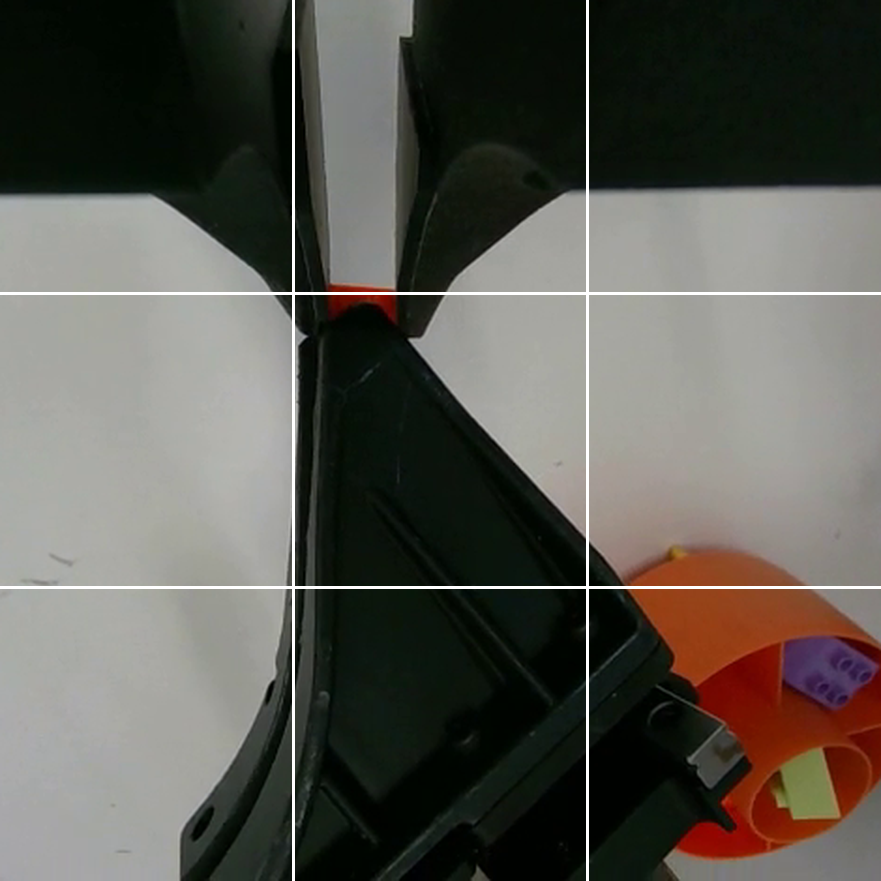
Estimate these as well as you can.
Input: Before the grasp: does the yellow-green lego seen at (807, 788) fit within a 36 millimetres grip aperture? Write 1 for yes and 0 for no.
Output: 1
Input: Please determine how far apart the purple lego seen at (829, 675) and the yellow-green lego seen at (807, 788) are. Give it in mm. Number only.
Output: 55
